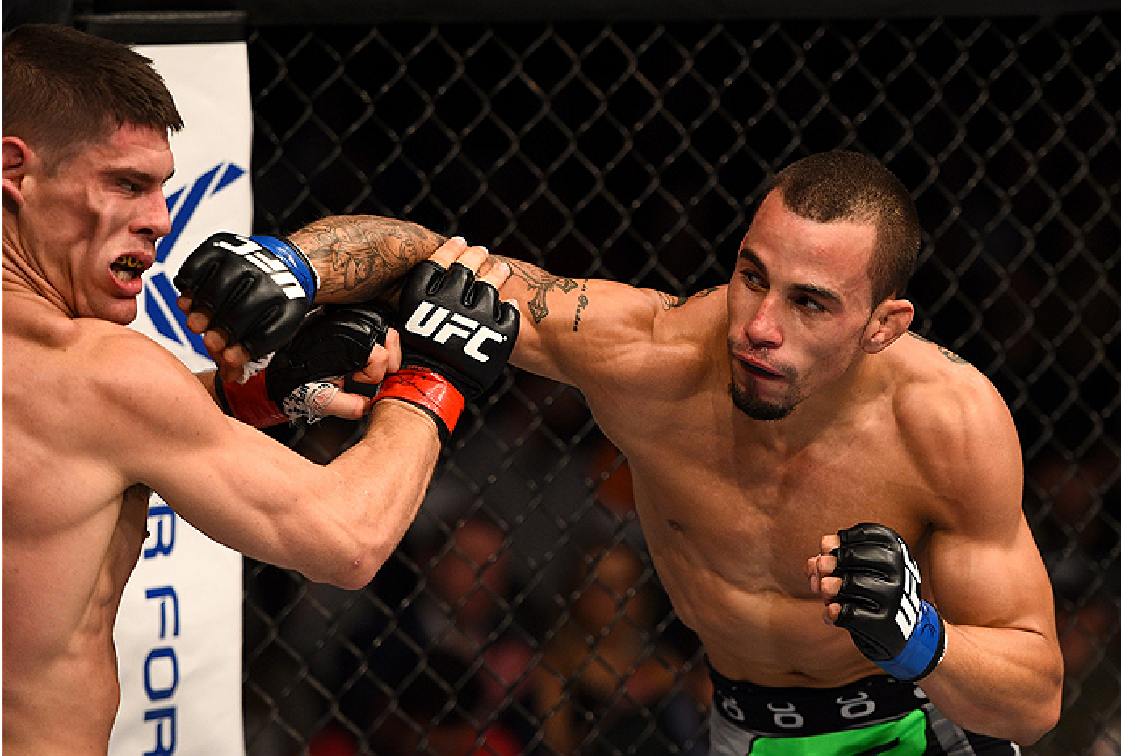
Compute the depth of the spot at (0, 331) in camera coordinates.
The depth is 1.32 meters.

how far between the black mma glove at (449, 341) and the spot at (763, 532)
Around 0.44 meters, point to point.

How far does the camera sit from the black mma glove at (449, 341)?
About 1.58 meters from the camera.

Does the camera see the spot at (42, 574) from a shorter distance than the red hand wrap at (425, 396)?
Yes.

